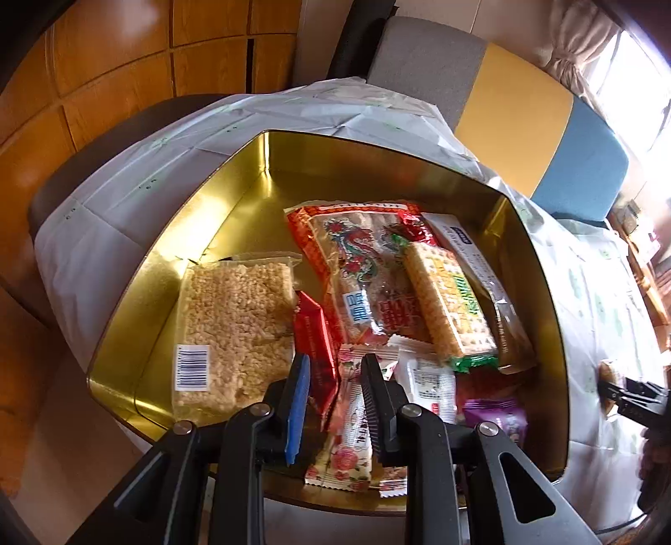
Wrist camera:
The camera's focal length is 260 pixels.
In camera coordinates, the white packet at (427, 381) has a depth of 13 centimeters.
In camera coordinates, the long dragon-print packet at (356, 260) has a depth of 18 centimeters.
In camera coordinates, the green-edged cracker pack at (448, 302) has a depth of 15 centimeters.
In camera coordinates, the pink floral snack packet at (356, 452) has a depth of 11 centimeters.
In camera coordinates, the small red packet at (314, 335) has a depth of 14 centimeters.
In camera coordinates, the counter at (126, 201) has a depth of 22 centimeters.
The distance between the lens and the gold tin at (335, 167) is 25 centimeters.
